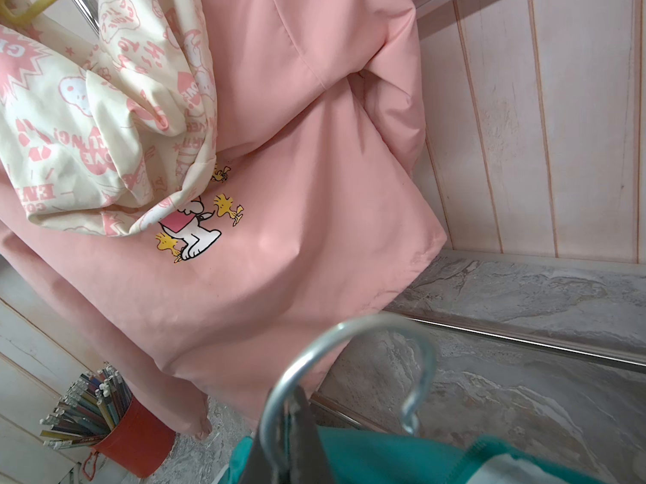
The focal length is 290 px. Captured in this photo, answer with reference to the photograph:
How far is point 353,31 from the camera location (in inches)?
10.14

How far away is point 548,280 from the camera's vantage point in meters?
0.431

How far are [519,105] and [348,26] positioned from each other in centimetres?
26.2

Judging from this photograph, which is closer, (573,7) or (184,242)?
(184,242)

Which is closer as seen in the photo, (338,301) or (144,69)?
(144,69)

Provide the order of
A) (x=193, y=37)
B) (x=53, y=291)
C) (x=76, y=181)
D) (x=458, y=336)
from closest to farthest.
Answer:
(x=76, y=181)
(x=193, y=37)
(x=53, y=291)
(x=458, y=336)

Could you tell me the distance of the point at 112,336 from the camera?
0.291m

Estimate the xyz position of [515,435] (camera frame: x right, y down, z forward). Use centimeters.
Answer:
(19.6, 18.6, 32.4)

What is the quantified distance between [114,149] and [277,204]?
0.525 feet

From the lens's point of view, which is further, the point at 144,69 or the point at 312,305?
the point at 312,305

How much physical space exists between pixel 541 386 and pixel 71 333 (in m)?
0.795

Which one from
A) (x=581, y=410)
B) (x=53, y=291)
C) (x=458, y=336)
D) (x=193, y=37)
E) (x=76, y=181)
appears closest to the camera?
(x=76, y=181)

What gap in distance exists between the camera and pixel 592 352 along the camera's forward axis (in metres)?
0.343

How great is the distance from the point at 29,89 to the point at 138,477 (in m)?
0.594

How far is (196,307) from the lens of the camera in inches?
10.80

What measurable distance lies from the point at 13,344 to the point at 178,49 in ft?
2.127

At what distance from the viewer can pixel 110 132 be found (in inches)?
6.87

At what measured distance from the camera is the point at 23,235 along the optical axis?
232 millimetres

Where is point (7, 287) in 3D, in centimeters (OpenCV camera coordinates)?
(-59.9, 8.2, 47.6)

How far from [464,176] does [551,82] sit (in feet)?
0.480

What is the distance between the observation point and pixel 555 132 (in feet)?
1.273

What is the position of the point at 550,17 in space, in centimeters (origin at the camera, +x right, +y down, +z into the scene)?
(23.9, -22.3, 33.6)

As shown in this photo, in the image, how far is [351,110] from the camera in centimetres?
30.2
